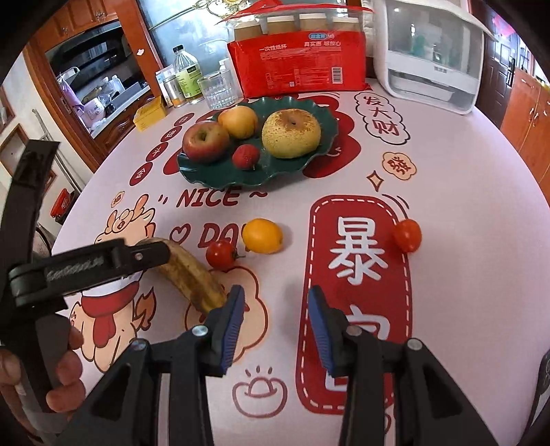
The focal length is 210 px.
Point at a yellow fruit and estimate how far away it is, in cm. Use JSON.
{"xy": [262, 236], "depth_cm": 17.9}
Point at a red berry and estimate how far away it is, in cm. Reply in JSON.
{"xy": [245, 158], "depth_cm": 23.6}
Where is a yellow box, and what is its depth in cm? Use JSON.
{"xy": [147, 115], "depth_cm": 46.7}
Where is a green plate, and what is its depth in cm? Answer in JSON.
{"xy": [220, 174], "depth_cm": 26.2}
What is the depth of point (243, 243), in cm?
20.9
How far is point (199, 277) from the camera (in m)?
0.16
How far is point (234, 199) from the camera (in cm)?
24.3
